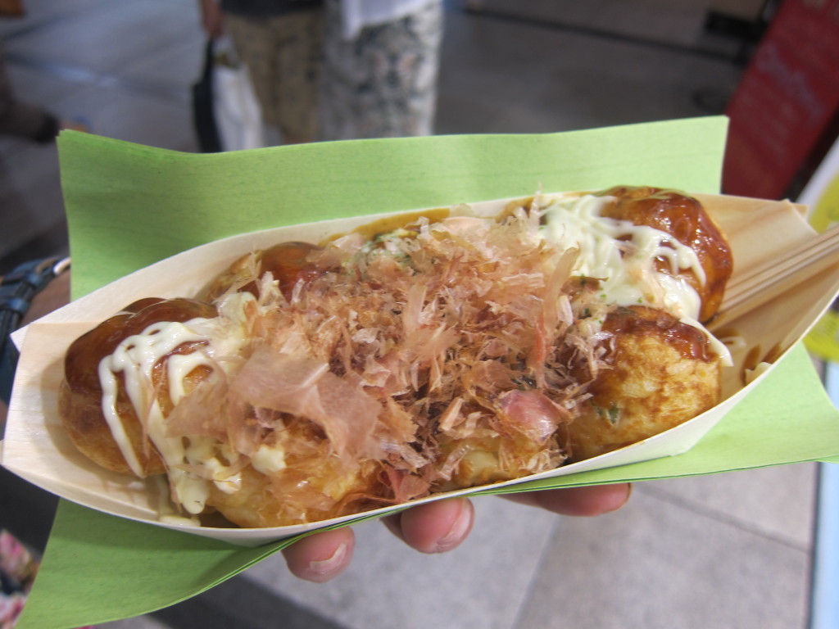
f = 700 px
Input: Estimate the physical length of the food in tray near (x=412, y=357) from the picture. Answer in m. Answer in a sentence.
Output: Taking its longest dimension, the food in tray near (x=412, y=357) measures about 0.169 m.
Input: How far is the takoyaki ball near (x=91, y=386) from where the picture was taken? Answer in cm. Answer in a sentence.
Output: The camera sees the takoyaki ball near (x=91, y=386) at a depth of 16.9 cm.
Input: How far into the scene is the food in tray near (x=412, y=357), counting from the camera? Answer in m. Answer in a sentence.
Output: Looking through the camera, the food in tray near (x=412, y=357) is about 0.174 m away.
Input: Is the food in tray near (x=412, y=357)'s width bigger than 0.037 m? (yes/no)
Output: yes
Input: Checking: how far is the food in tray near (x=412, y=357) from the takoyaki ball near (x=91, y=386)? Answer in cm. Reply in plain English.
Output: Straight-line distance, the food in tray near (x=412, y=357) to the takoyaki ball near (x=91, y=386): 7.8 cm.
